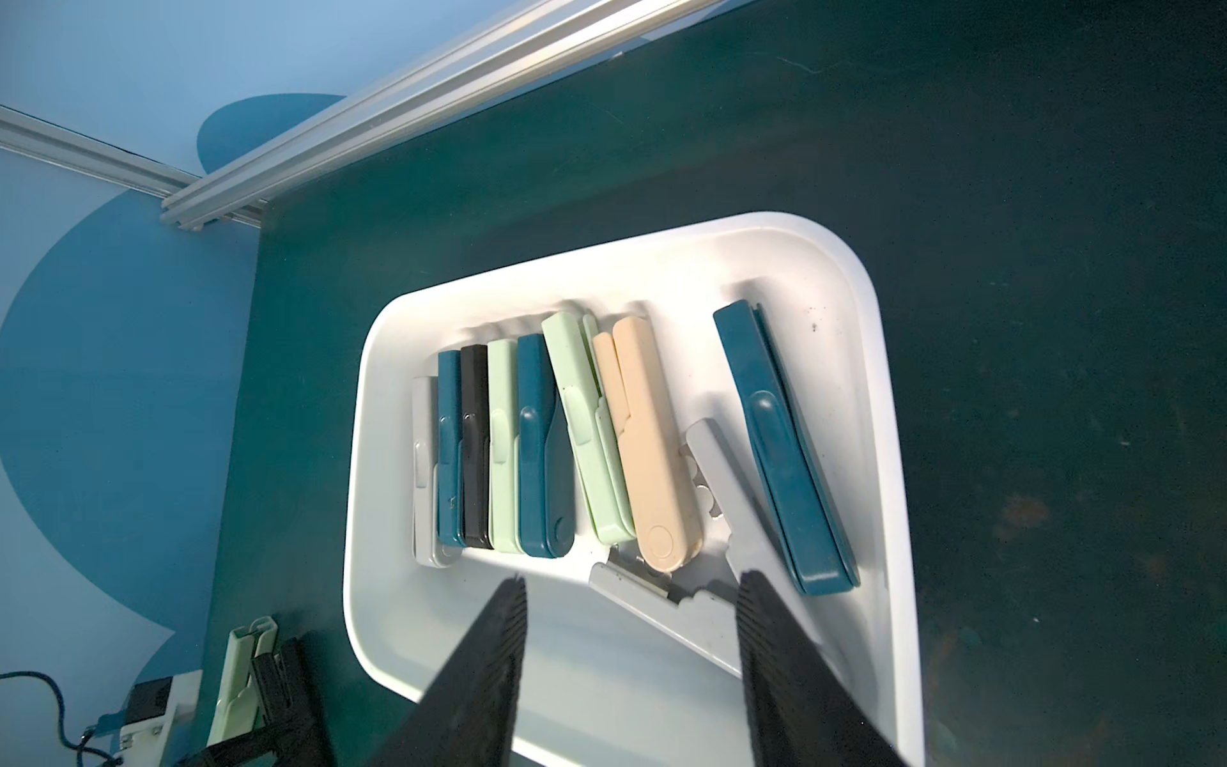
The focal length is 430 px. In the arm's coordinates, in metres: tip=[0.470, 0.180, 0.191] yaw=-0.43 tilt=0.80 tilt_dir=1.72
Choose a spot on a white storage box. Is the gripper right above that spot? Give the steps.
White storage box: pixel (624, 698)
Where the gripper would land: (765, 525)
Offset right in the image ≈ -0.082 m
Offset up in the image ≈ -0.094 m
Image right, in the arm's axes = (cos(yaw), sin(yaw)) = (cos(-0.43), sin(-0.43)) = (0.909, -0.417)
Image up, in the arm's axes = (-sin(yaw), cos(yaw)) = (0.417, 0.909)
Move = offset right * image right + offset up * image up = -0.082 * (0.909, -0.417) + (-0.094) * (0.417, 0.909) = (-0.114, -0.051) m
Target = tip + move = (0.470, 0.180) + (-0.114, -0.051) = (0.356, 0.129) m
Distance to move = sqrt((-0.114)^2 + (-0.051)^2) = 0.125 m
Lined up (within 0.02 m)? 0.125 >= 0.02, so no
